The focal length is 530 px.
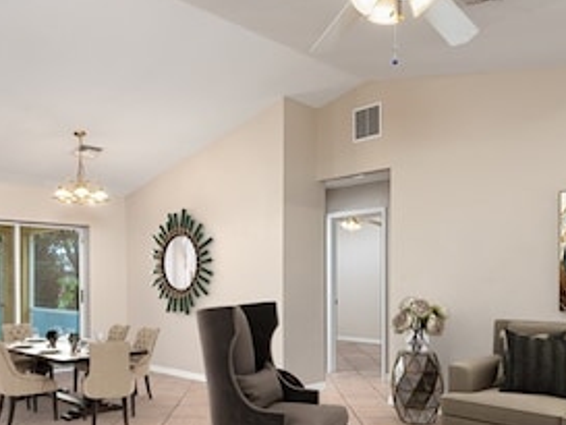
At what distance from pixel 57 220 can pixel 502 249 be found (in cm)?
594

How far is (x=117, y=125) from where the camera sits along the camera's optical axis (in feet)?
20.2

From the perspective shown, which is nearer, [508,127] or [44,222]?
[508,127]

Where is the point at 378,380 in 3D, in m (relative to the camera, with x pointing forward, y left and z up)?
(6.94, -1.26, -2.28)

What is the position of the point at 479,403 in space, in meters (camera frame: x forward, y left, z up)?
(3.89, -1.46, -1.45)

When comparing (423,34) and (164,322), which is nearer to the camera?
(423,34)

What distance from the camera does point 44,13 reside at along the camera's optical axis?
4.18m

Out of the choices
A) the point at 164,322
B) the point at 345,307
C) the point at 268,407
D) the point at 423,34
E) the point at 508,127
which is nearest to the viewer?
the point at 268,407

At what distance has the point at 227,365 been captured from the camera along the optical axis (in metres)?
3.29

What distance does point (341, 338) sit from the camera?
11.1m

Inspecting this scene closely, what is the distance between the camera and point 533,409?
366 cm

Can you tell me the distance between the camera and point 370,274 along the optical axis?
1085 cm

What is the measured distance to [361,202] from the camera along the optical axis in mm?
7415

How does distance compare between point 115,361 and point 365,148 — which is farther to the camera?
point 365,148

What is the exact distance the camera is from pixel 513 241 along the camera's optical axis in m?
5.00

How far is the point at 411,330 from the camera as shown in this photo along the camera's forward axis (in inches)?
202

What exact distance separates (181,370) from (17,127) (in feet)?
12.0

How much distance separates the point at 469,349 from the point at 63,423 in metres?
3.98

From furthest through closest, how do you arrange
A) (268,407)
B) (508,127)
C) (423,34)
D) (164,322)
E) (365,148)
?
(164,322), (365,148), (508,127), (423,34), (268,407)

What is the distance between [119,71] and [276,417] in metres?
3.55

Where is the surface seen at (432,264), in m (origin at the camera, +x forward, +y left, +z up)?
(5.48, -1.50, -0.57)

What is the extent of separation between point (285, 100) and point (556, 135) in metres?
2.83

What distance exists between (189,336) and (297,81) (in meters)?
3.54
